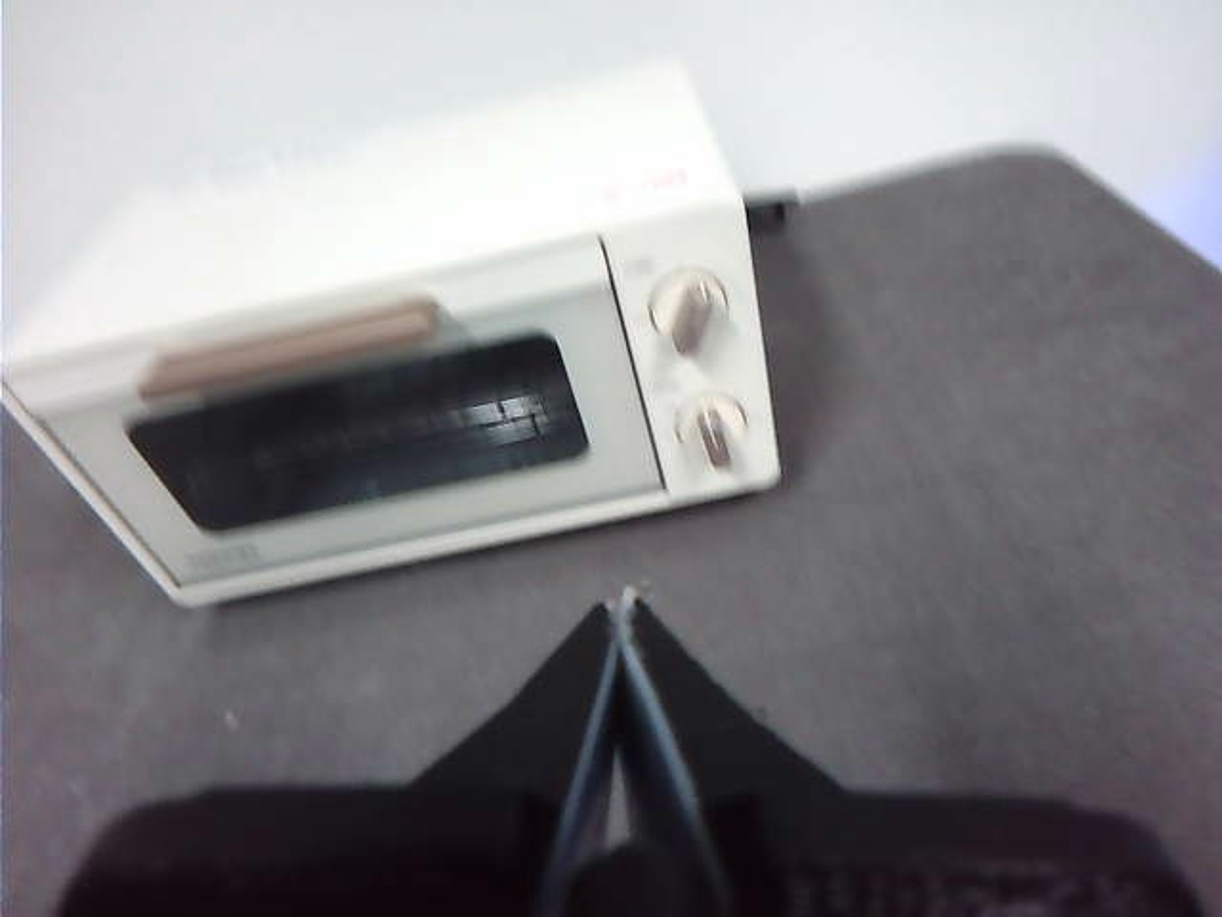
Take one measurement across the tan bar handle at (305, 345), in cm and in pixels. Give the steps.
Real size ~ 13.5 cm
Endpoints: (140, 382), (437, 317)
Size in pixels = sqrt((437 - 140)**2 + (382 - 317)**2) = 304 px
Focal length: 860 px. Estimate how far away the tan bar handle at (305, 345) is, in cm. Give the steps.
Distance = focal length * real size / size in pixels = 860 * 13.5 / 304 = 38.2 cm
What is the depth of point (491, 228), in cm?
39.7
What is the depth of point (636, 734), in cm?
10.6
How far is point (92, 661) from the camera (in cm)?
51.8
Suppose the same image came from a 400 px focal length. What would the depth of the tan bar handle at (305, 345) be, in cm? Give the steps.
Distance = focal length * real size / size in pixels = 400 * 13.5 / 304 = 17.8 cm
